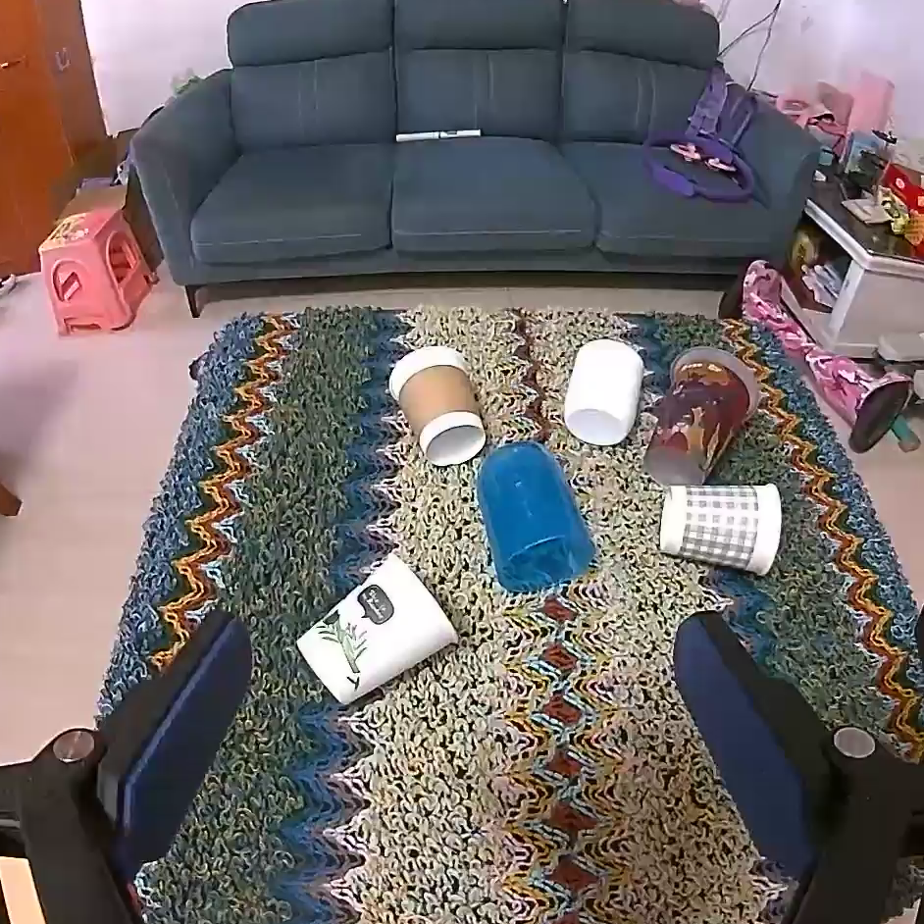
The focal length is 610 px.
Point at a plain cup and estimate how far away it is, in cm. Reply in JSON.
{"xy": [604, 379], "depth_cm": 50.1}
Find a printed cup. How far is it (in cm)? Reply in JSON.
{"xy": [708, 525], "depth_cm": 39.8}
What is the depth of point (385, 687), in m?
0.370
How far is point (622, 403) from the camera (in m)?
0.490
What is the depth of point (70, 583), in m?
1.106
